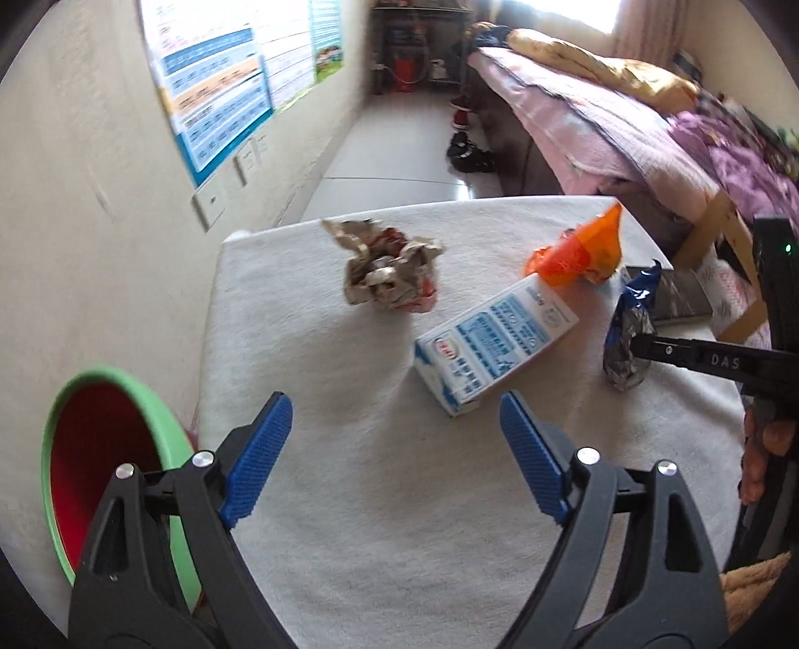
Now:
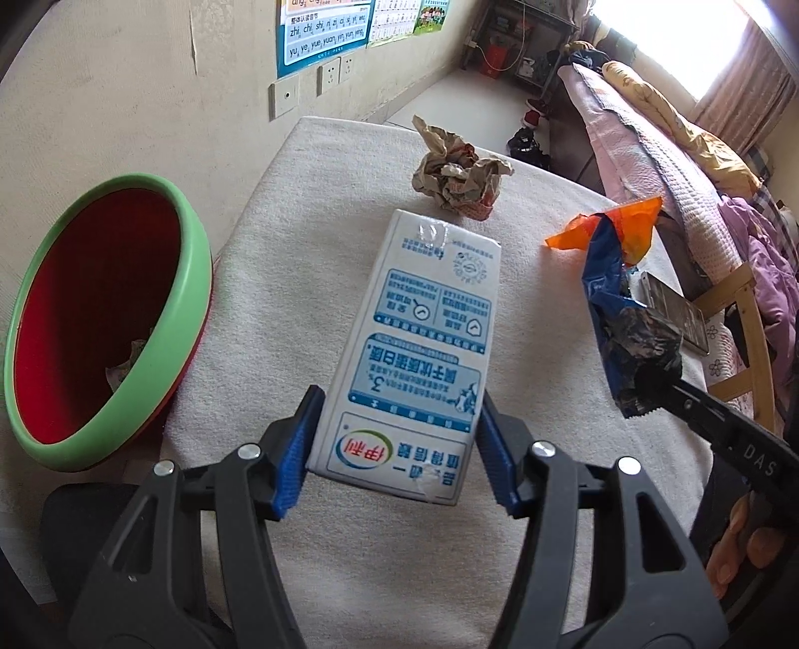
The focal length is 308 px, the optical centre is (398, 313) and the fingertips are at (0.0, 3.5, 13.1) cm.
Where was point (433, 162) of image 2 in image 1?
[357, 268]
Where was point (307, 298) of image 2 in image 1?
[286, 462]
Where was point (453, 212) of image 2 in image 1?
[397, 313]
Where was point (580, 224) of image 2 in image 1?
[539, 265]
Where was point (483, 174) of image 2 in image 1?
[411, 270]
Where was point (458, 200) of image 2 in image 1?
[396, 303]
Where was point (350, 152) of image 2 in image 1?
[278, 273]
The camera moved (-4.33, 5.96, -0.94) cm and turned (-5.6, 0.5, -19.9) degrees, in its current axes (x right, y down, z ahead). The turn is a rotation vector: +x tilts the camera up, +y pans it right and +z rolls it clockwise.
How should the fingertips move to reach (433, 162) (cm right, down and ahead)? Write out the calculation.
Match in image 1: (357, 268)
Lens distortion: too large to triangulate
Depth ≈ 22.6 cm
Right of the camera ≈ 2.8 cm
Down from the camera ≈ -12.2 cm
Offset = (right, down, depth) − fingertips = (2.8, -12.2, 22.6) − (0.0, 3.5, 13.1) = (2.8, -15.7, 9.5) cm
Between the fingers? no
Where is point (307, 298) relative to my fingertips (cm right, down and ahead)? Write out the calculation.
Match in image 1: (286, 462)
Lens distortion: too large to triangulate
Depth ≈ 19.2 cm
Right of the camera = (x − centre x) × depth / focal length = (307 − 398) × 19.2 / 308 = -5.7 cm
Down from the camera = (y − centre y) × depth / focal length = (298 − 313) × 19.2 / 308 = -0.9 cm
Offset = (right, down, depth) − fingertips = (-5.7, -0.9, 19.2) − (0.0, 3.5, 13.1) = (-5.7, -4.4, 6.1) cm
Between the fingers? no
